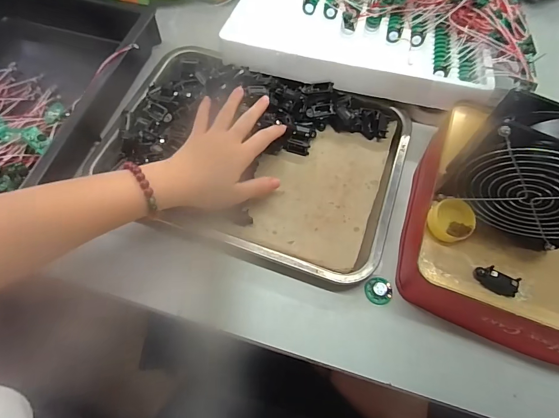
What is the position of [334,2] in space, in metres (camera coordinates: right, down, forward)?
(0.083, -0.312, 0.537)

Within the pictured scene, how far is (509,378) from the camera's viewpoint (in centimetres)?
34.7

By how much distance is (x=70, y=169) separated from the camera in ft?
1.361

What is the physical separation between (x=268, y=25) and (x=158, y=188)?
30.6 centimetres

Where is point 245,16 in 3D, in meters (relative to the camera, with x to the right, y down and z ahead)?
(-0.047, -0.267, 0.494)

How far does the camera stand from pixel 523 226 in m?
0.325

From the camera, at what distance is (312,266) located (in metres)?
0.370

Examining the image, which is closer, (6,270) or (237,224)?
(6,270)

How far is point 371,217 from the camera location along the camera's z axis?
1.330 ft

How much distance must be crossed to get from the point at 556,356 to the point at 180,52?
1.864ft

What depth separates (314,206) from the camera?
42.1cm

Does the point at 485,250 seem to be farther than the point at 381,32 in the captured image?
No

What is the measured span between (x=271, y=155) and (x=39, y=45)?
46.1 cm

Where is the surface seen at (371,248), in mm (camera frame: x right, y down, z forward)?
(100, 43, 384)

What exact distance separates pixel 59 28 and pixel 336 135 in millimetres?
518

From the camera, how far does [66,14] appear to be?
607 millimetres

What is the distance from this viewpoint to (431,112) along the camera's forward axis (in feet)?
1.510

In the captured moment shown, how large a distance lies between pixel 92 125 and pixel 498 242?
0.462 meters

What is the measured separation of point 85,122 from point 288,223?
26.3 cm

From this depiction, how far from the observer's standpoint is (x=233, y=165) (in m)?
0.377

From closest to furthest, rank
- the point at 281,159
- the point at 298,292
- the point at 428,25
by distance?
the point at 298,292 < the point at 281,159 < the point at 428,25

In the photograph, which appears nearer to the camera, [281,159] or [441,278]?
[441,278]

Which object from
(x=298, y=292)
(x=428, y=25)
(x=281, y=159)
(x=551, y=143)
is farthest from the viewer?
(x=428, y=25)
